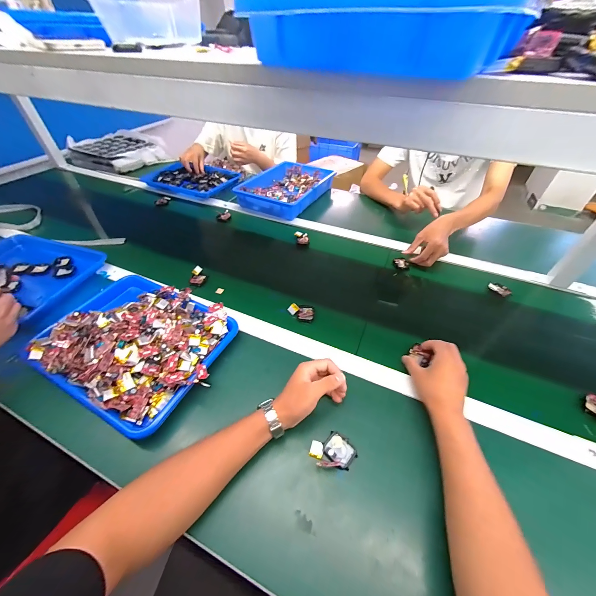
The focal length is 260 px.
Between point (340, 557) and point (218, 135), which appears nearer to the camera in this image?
point (340, 557)

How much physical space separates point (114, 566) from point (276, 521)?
0.17m

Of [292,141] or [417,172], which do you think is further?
[292,141]

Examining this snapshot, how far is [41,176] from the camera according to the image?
1027mm

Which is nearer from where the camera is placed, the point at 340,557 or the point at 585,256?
the point at 340,557

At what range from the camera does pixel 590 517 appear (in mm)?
412

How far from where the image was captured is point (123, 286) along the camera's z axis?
0.59 m

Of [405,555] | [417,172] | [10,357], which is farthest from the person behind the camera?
[417,172]

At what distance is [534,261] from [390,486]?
1150 millimetres

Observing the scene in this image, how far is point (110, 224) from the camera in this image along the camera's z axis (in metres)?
1.32

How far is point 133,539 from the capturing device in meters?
0.27

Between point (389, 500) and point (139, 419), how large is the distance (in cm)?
37.9

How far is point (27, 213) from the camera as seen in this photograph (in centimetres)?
87.9

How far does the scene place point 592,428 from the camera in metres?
0.42

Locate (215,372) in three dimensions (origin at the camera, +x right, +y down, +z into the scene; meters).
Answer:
(-0.149, 0.135, 0.470)

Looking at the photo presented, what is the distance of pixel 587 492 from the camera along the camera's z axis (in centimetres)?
42.8

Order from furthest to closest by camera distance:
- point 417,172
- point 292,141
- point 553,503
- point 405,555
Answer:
point 292,141
point 417,172
point 553,503
point 405,555

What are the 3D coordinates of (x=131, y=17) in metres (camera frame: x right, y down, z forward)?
(-0.259, -0.436, 0.404)

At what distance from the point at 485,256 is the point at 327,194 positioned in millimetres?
789

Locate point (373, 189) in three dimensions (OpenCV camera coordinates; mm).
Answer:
(279, -403, 964)

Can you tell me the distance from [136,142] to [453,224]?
1354mm

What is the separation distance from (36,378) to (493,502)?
73.8cm

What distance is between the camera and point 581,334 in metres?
0.61
